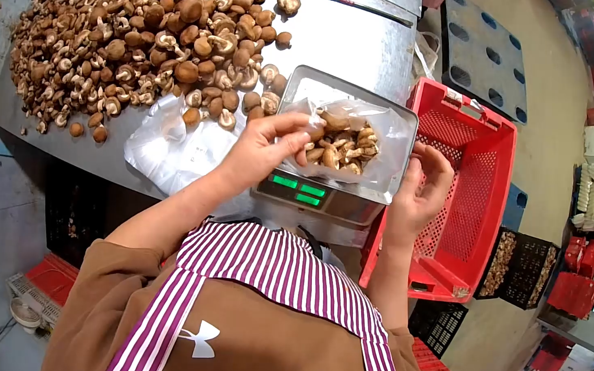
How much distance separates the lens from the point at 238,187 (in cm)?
29.6

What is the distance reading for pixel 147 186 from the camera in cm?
57.5

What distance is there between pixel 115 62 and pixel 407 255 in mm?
817

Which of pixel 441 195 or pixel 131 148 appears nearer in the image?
pixel 441 195

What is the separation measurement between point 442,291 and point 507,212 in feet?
6.117

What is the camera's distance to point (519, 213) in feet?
5.758

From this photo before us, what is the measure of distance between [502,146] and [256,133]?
848mm

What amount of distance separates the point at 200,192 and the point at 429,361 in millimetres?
1688

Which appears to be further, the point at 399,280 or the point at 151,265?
the point at 399,280

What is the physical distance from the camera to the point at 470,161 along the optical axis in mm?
836

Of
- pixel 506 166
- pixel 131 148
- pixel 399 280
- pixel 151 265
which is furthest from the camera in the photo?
pixel 506 166

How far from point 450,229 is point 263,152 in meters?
0.918

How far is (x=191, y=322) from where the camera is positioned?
7.31 inches

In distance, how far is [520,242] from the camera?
138.6cm

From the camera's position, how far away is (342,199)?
60.8 centimetres

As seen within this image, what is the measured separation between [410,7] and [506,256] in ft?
6.224

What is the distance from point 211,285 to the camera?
227 mm

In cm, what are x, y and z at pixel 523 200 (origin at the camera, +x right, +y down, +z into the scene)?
(229.6, 22.3, 175.1)

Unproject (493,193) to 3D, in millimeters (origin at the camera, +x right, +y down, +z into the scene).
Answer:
(675, 43, 664)

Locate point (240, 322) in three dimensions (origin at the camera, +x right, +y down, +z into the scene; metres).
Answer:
(-0.054, 0.132, 0.208)

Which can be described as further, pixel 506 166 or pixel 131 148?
pixel 506 166

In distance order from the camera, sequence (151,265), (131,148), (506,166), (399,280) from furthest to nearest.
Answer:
(506,166), (131,148), (399,280), (151,265)

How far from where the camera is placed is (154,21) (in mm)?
452
